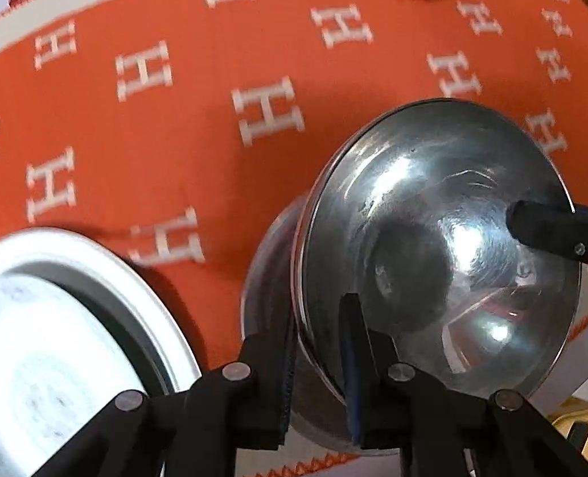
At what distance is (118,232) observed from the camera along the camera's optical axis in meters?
0.212

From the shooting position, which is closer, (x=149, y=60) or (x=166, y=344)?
(x=166, y=344)

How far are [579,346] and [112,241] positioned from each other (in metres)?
0.387

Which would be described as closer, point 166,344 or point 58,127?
point 166,344

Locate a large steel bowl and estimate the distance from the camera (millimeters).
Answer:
[435, 241], 148 millimeters

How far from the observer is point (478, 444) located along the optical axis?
6.3 cm

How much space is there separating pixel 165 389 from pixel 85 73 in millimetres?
251

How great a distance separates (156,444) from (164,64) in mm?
263

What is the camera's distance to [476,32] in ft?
0.925

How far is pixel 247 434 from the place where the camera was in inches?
2.64

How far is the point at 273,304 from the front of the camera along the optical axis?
163 mm

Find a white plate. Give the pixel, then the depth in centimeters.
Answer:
[48, 360], 17.5 centimeters

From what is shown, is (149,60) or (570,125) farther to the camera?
(570,125)

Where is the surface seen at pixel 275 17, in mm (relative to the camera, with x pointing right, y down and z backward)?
(-19, -190, -258)

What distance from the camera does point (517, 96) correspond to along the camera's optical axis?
0.269 metres

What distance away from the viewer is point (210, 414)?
65 mm

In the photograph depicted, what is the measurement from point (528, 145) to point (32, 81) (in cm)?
36.7

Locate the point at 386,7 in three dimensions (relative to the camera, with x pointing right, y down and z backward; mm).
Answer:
(87, -222, -274)

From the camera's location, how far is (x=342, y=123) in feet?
0.796
